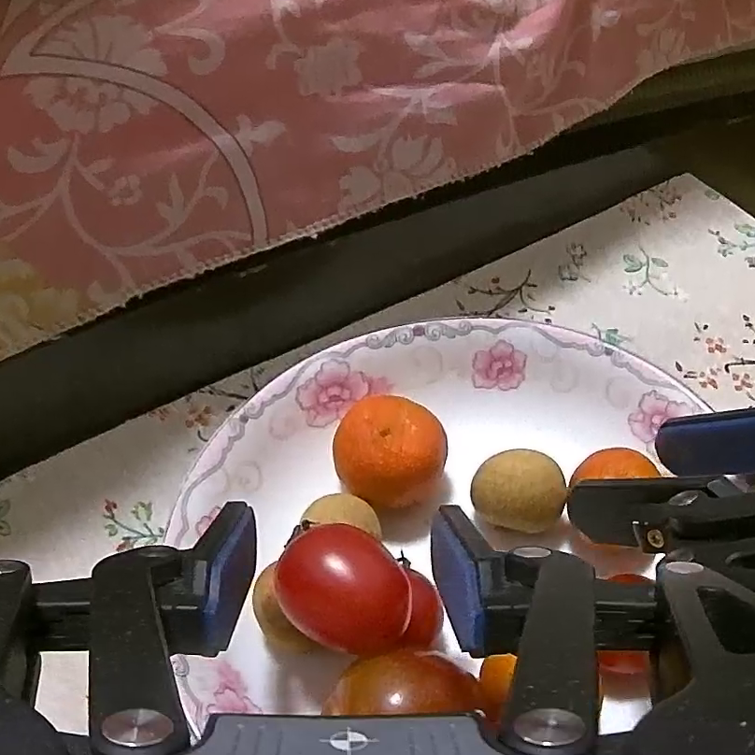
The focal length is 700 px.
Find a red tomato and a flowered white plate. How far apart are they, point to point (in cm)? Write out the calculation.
Red tomato: pixel (341, 586), depth: about 15.8 cm
Flowered white plate: pixel (507, 383), depth: about 24.4 cm
Difference in the image plane: about 7.3 cm
Depth difference = 24.4 - 15.8 = 8.6 cm
Total distance = sqrt(difference in the image plane^2 + depth difference^2) = sqrt(7.3^2 + 8.6^2) = 11.3 cm
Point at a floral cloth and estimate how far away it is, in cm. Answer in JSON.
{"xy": [678, 278], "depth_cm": 29.9}
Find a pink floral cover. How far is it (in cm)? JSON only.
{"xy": [97, 131], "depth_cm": 20.9}
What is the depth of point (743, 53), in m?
0.336
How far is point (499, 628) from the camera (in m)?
0.102
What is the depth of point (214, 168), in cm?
22.8
